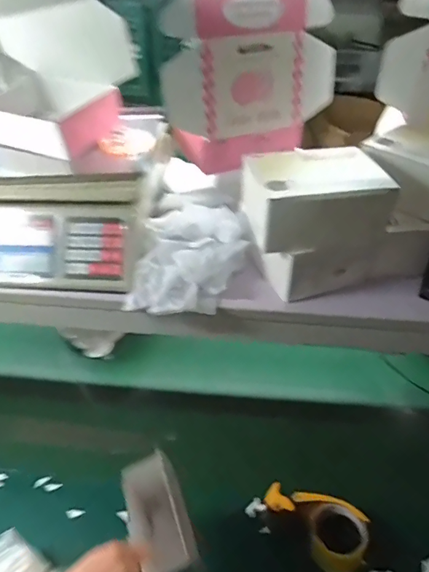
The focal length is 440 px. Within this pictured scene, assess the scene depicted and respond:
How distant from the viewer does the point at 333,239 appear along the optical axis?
0.497m

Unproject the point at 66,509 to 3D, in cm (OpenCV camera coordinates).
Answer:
(-26.4, 39.7, 78.1)

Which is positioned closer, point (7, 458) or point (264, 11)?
point (264, 11)

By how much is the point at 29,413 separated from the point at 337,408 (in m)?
0.662

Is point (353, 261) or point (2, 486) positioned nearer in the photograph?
point (353, 261)

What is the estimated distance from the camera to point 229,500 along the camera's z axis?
0.831 m

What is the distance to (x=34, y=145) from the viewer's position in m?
0.601

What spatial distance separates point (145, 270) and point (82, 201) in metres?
0.122

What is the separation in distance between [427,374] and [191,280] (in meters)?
0.738

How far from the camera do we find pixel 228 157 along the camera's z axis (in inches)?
25.20

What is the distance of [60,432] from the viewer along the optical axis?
2.984ft

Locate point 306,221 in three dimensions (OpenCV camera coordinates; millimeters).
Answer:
(98, -69, 470)

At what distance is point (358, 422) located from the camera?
0.918 meters

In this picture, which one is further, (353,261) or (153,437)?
(153,437)

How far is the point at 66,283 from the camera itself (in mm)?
542

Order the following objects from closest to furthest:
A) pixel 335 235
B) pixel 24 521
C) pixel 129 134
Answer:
pixel 335 235 < pixel 129 134 < pixel 24 521

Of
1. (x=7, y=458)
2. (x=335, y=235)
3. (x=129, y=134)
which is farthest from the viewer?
(x=7, y=458)

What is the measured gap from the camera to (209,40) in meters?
0.540

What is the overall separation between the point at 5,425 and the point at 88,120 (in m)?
0.649

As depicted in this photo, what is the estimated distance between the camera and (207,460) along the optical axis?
870mm

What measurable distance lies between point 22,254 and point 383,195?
1.405ft

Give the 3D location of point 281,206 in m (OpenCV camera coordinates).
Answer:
(0.068, -0.081, 0.448)

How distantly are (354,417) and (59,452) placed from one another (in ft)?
1.988
